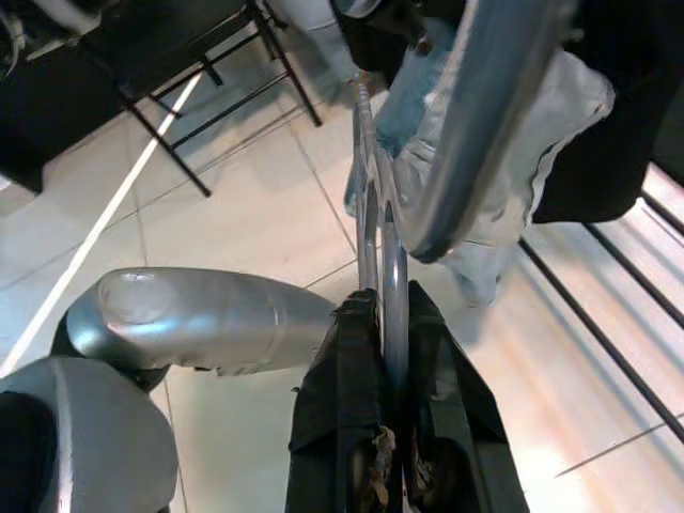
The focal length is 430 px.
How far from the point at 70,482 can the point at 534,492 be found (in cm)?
74.0

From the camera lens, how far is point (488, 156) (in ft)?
0.200

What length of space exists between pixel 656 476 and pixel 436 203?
85.5 cm

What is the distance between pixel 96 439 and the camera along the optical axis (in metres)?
0.234

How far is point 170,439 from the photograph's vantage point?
1.016 ft

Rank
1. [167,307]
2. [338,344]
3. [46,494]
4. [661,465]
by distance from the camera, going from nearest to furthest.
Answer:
[338,344], [46,494], [167,307], [661,465]

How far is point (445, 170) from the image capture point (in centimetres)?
6.3

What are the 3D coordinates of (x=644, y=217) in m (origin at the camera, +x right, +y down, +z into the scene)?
(0.598, -0.064, 0.852)

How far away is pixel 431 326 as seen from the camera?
0.249 feet

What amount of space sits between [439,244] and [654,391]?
2.827ft

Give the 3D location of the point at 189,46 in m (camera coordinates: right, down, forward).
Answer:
(-0.359, -0.476, 1.004)

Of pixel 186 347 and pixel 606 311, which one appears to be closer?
pixel 186 347

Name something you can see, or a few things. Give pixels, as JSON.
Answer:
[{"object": "grey wire", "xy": [387, 320]}]

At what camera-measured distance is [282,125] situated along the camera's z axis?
138.5cm

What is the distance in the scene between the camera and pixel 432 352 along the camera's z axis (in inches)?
2.79

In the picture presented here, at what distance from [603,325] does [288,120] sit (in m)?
1.047

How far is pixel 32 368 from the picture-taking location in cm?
25.8

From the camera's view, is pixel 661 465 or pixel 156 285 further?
pixel 661 465
